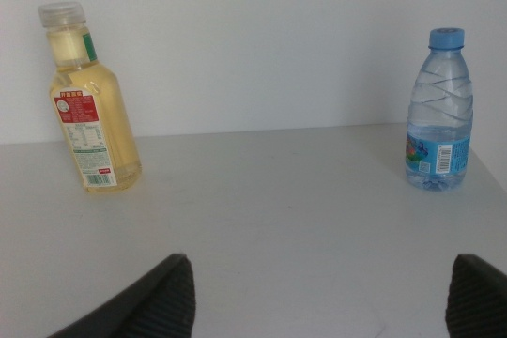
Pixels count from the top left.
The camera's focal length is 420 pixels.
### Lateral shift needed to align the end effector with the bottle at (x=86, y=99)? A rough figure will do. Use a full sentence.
The sideways correction needed to align the end effector with the bottle at (x=86, y=99) is 23cm to the left.

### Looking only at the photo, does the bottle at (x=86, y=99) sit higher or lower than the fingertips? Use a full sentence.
In the photo, the bottle at (x=86, y=99) appears higher than the fingertips.

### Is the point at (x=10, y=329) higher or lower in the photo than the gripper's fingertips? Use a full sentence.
In the photo, the point at (x=10, y=329) appears lower than the gripper's fingertips.

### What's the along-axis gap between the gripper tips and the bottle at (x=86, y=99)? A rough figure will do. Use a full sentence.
For the fingertips to be even with the bottle at (x=86, y=99), the arm must advance 34cm.

